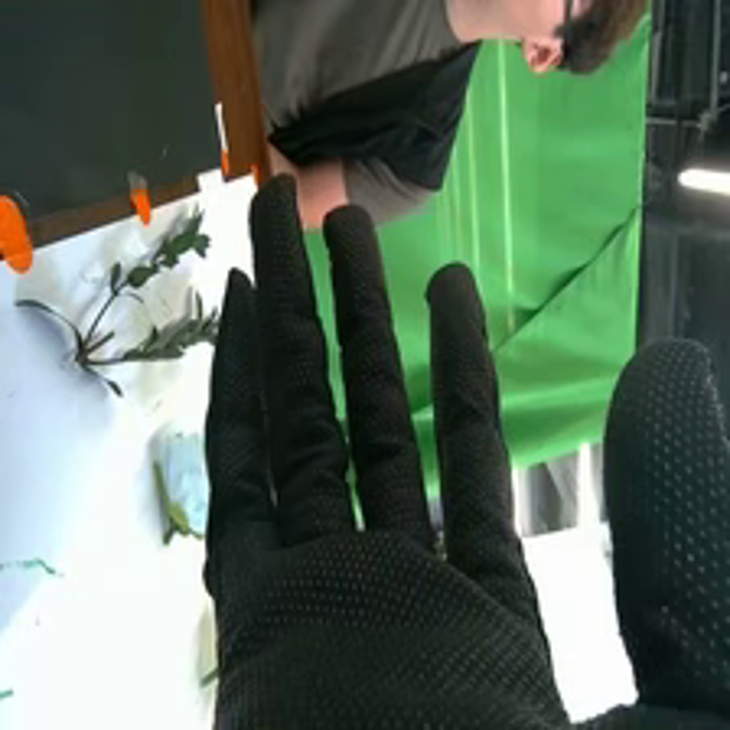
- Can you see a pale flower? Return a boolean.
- true
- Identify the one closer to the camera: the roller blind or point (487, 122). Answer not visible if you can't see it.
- not visible
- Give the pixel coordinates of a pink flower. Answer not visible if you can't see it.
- not visible
